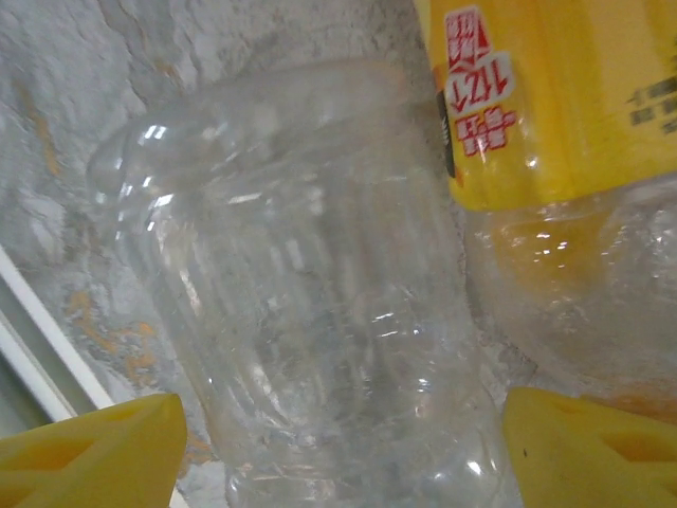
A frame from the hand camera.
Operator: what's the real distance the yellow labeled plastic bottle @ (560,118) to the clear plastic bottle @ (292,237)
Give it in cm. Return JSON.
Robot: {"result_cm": 7.9}
